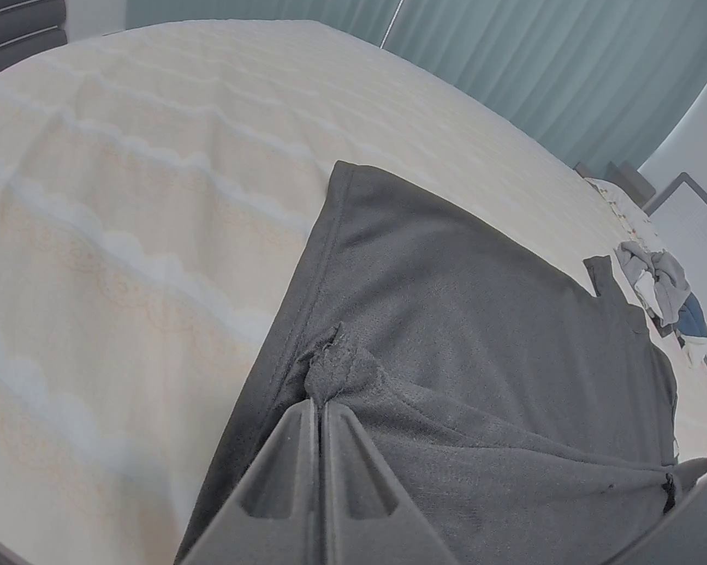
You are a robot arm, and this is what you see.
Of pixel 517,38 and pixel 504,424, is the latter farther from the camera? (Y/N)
N.
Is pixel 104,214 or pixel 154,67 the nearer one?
Pixel 104,214.
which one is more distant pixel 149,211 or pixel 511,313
Pixel 511,313.
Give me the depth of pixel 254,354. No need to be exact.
117 mm.
